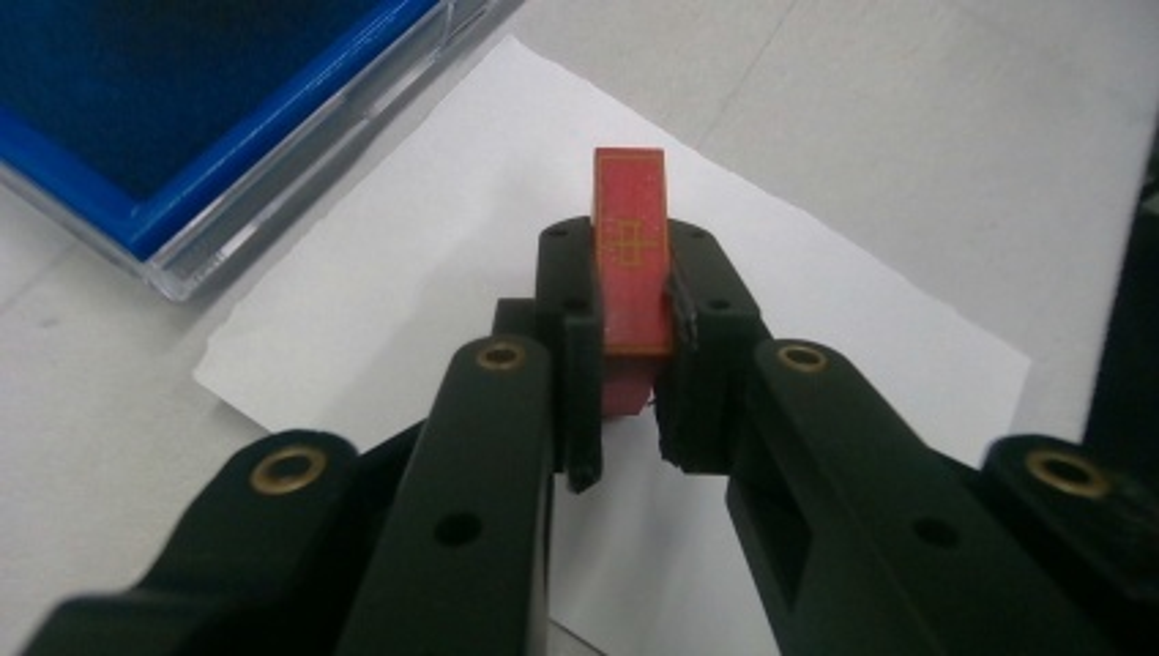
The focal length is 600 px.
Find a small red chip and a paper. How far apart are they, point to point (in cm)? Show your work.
Small red chip: at (630, 211), depth ≈ 10.3 cm
Paper: at (332, 348), depth ≈ 11.5 cm
Gap across the image ≈ 6.2 cm
Depth gap = 11.5 - 10.3 = 1.2 cm
Straight-line distance = sqrt(gap across the image^2 + depth gap^2) = sqrt(6.2^2 + 1.2^2) = 6.3 cm
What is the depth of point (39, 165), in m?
0.10
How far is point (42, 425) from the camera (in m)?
0.10
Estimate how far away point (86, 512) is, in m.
0.10
